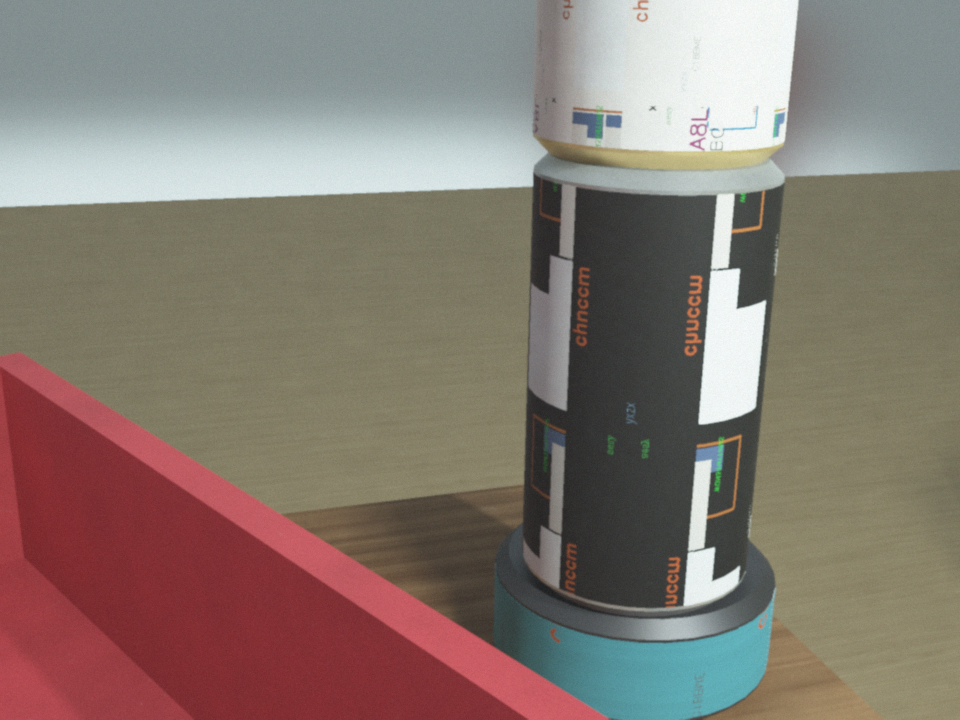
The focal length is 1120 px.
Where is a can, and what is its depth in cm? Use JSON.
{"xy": [646, 379], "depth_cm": 28.3}
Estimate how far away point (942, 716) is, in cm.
135.3
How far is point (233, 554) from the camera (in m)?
0.28
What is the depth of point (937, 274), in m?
3.51
